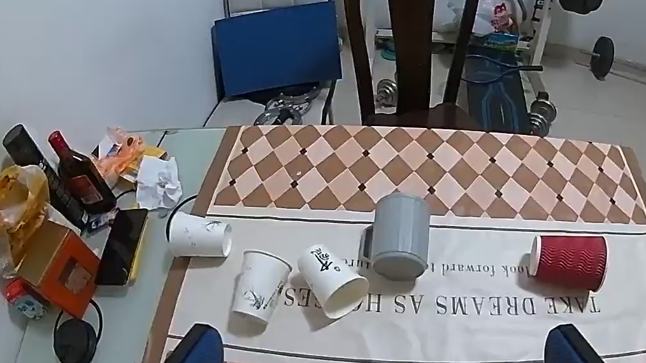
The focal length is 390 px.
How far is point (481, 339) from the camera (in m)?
0.46
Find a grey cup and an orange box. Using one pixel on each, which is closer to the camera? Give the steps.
Grey cup: pixel (397, 235), depth: about 47.9 cm
Orange box: pixel (58, 264), depth: about 40.5 cm
Compare the depths: 40.5 < 47.9
Closer: orange box
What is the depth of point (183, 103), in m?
0.98
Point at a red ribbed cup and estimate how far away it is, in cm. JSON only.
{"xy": [571, 262], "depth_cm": 46.1}
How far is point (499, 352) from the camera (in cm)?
44.8
